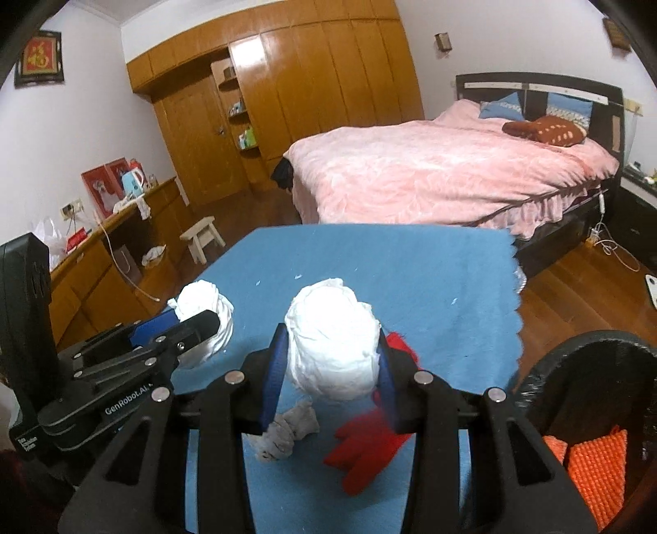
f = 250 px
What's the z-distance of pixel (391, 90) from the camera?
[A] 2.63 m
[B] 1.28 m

A

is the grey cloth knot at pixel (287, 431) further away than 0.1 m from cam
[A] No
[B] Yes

B

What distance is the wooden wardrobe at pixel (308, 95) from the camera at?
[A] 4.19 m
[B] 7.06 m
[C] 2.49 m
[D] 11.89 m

C

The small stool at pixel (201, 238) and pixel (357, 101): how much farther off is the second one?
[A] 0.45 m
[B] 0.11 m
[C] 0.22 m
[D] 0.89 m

D

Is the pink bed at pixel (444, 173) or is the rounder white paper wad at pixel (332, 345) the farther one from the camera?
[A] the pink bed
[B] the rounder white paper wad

A

